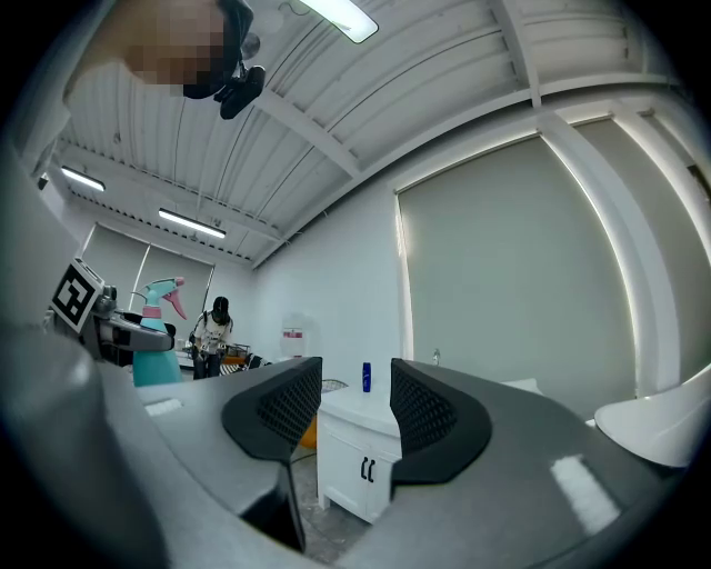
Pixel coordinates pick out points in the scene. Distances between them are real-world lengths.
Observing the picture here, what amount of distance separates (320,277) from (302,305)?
43.0 centimetres

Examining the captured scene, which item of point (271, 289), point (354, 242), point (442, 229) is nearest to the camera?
point (442, 229)

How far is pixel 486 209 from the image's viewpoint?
1006mm

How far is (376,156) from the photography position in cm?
143.3

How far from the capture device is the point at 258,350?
8.856 ft

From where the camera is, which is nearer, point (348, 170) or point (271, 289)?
point (348, 170)

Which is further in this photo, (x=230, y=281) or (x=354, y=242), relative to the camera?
(x=230, y=281)

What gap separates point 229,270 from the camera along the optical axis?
11.620 ft

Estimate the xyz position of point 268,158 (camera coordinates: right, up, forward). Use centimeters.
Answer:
(-97.5, 134.1, 148.5)

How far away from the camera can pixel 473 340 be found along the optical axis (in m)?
0.887

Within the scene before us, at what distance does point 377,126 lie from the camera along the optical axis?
3.959ft

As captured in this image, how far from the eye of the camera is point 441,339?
3.335ft

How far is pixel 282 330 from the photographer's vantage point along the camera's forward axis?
1.627 meters

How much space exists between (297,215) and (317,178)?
2.511ft

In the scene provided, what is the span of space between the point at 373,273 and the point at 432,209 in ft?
2.485

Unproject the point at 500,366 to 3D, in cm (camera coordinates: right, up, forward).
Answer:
(84.1, -50.5, 74.0)

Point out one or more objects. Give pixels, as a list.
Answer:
- spray bottle [156, 322]

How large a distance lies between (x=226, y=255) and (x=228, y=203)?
1.992 metres
